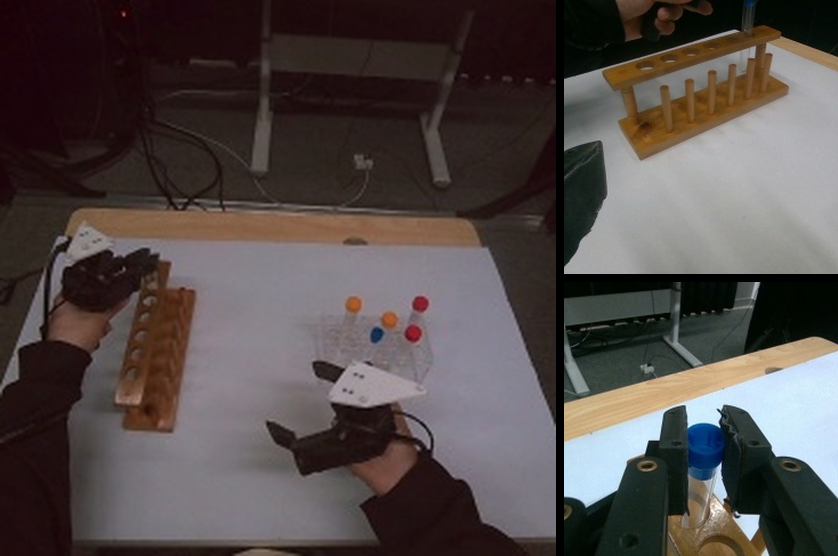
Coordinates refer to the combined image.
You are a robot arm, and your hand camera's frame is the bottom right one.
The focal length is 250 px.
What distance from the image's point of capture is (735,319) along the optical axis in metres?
2.446

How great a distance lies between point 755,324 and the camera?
149.6cm

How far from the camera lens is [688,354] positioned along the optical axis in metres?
1.708

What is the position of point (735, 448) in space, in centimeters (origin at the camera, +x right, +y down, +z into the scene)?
(1.1, 0.9, 8.1)

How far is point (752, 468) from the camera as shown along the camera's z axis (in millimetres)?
77

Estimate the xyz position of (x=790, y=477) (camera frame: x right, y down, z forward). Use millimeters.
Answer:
(23, 15, 67)

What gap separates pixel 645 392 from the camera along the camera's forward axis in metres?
0.385

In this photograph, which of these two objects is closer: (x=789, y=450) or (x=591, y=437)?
(x=591, y=437)

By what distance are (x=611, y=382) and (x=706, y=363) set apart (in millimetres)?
657

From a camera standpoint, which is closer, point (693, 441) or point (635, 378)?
point (693, 441)

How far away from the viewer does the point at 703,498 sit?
100mm

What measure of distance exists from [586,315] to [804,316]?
4.018 ft

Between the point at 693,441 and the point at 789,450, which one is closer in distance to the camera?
the point at 693,441

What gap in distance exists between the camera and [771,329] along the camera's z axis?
148.1cm

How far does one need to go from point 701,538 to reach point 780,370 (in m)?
0.383

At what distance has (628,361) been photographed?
1.629 m

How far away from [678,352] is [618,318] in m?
0.455
